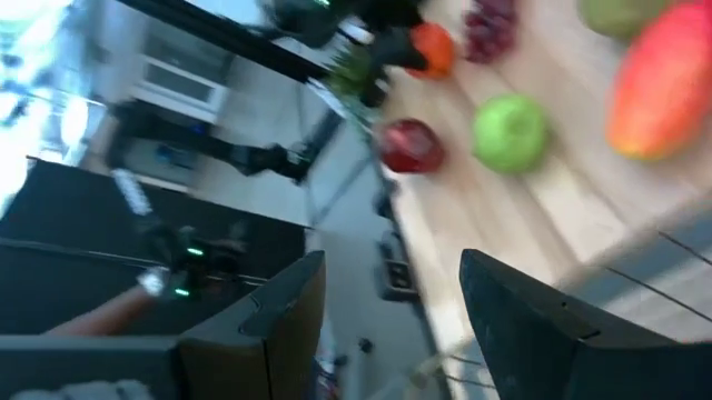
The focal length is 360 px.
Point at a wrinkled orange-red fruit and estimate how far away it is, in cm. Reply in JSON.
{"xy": [431, 38], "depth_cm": 49.4}
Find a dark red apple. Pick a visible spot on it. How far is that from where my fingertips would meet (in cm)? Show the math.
Where the fingertips would meet: pixel (392, 263), depth: about 10.9 cm
Dark red apple: pixel (412, 146), depth: about 45.4 cm
Ahead = object depth - fingertip depth = 45.4 - 10.9 = 34.5 cm
Right of the fingertips: about 5.9 cm
Down from the fingertips: about -9.0 cm
Straight-line distance = sqrt(ahead^2 + right^2 + down^2) = sqrt(34.5^2 + 5.9^2 + (-9.0)^2) = 36.1 cm
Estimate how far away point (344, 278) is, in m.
2.21
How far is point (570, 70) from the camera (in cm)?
35.5
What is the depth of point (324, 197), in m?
2.76
